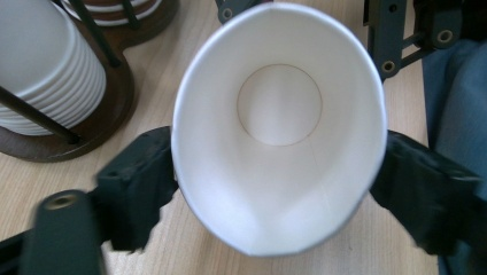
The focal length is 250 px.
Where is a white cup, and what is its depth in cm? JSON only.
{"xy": [279, 130], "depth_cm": 12.4}
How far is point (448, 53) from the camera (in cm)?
24.4
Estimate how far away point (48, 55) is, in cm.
12.8
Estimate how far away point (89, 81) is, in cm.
15.9
